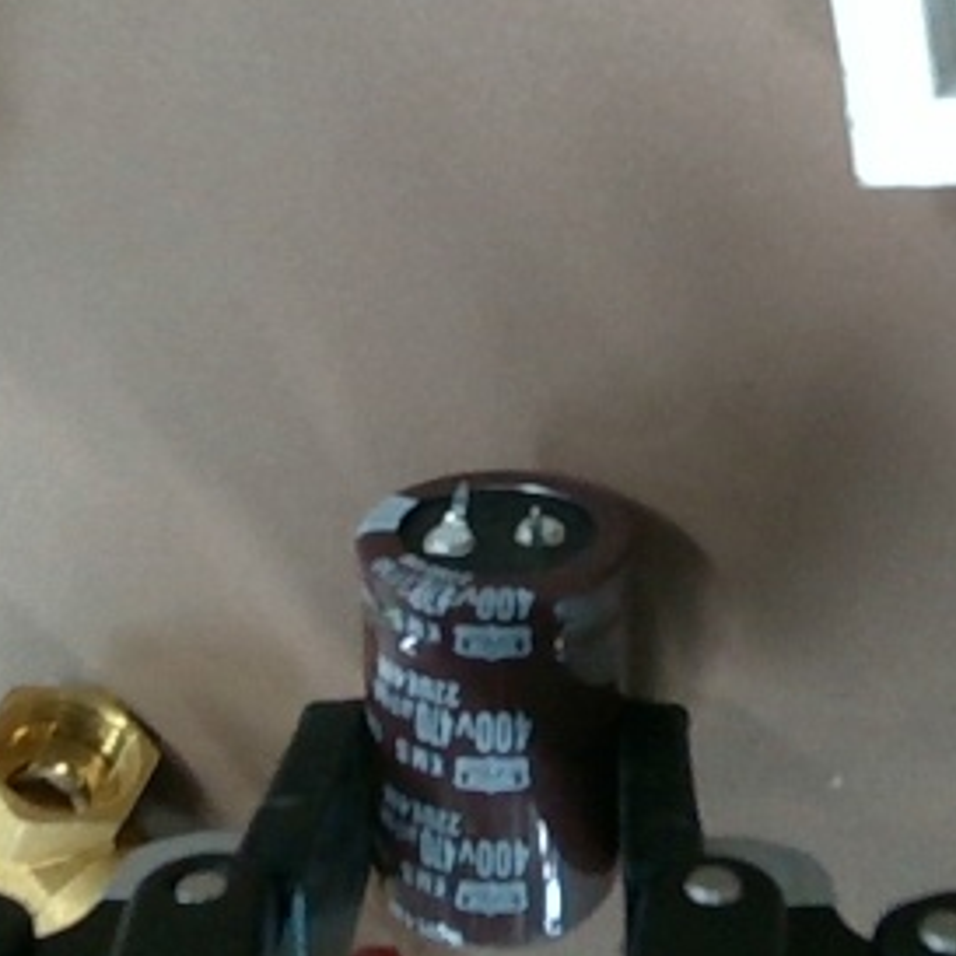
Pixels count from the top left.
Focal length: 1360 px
[request] How wide does the hand have to open to take the dark cylindrical capacitor @ column 499, row 565, in mm?
[reply] 26 mm
[request] How much does the dark cylindrical capacitor @ column 499, row 565 measure along its longest side, in mm?
[reply] 50 mm
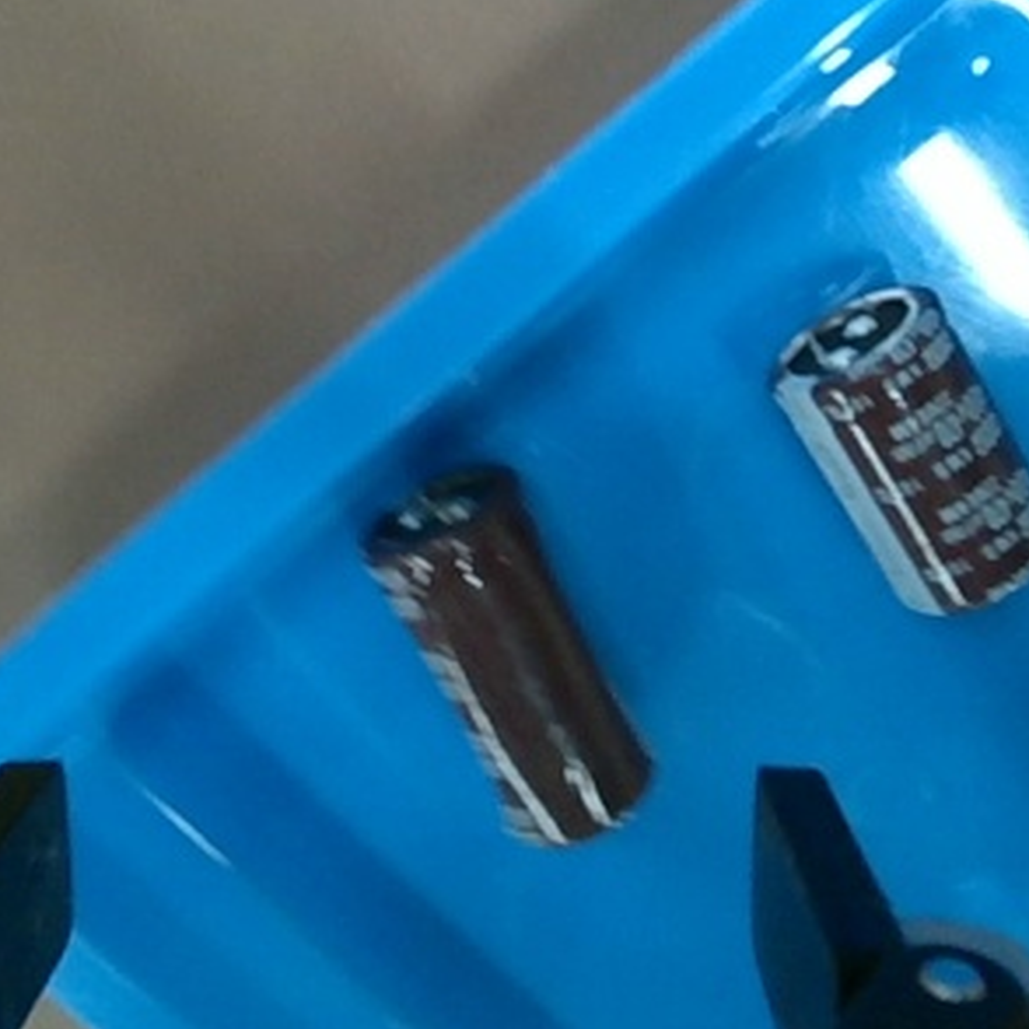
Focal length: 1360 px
[request] How wide does the hand have to open to take the dark brown cylindrical capacitor @ column 456, row 554, in mm?
[reply] 24 mm
[request] How much does the dark brown cylindrical capacitor @ column 456, row 554 measure along its longest side, in mm?
[reply] 65 mm
